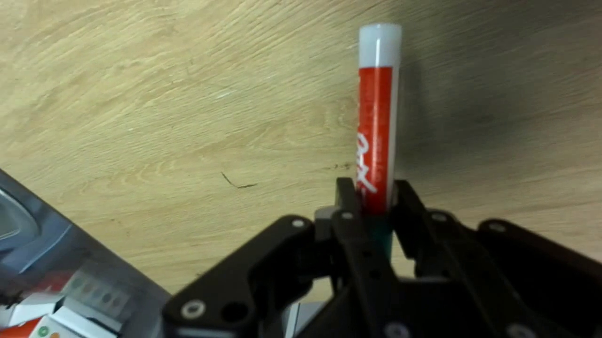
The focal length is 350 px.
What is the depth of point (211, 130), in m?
0.324
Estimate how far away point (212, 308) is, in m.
0.083
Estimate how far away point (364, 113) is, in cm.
14.6
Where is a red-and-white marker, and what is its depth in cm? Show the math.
Location: (379, 34)
Endpoints: (376, 214), (380, 23)
Apparent span = √((380 − 376)² + (214 − 23)²) = 191 px
Physical span ≈ 8.0 cm
Distance from the camera = focal length × physical span ÷ apparent span = 350 × 8.0 ÷ 191 = 14.7 cm
